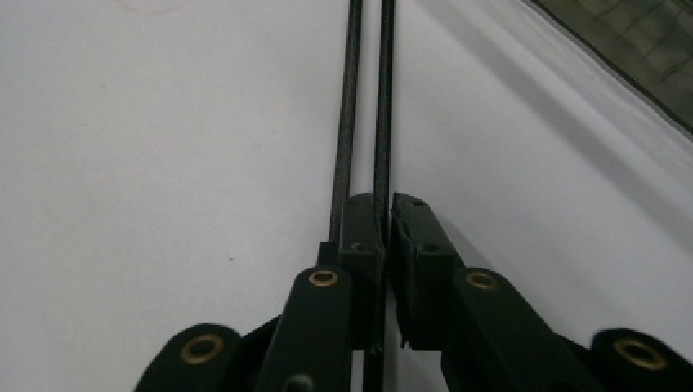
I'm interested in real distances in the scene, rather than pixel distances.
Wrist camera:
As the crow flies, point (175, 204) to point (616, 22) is 152 mm.
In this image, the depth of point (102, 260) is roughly 109 mm.
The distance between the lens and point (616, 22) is 112 mm.
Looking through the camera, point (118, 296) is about 106 mm away.
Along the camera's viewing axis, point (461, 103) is 120 mm out.
